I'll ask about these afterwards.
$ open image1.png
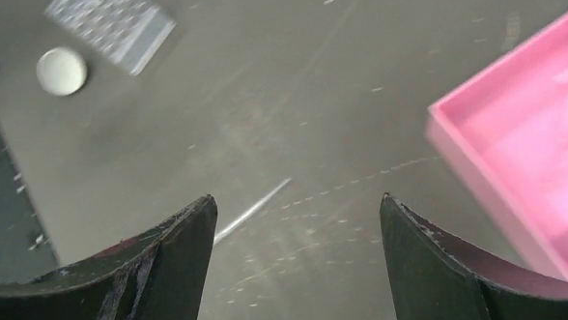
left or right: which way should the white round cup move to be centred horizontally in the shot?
Right.

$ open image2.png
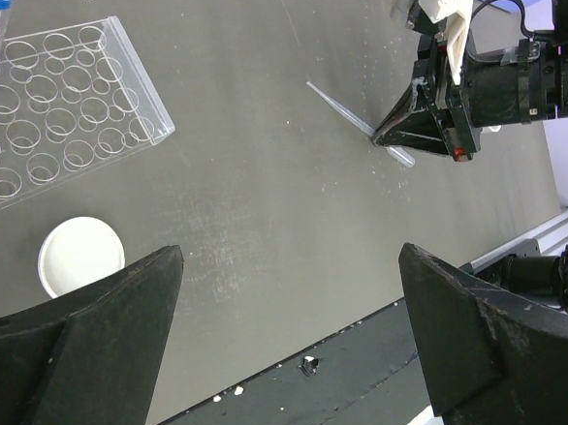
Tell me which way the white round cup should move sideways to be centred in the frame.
Right.

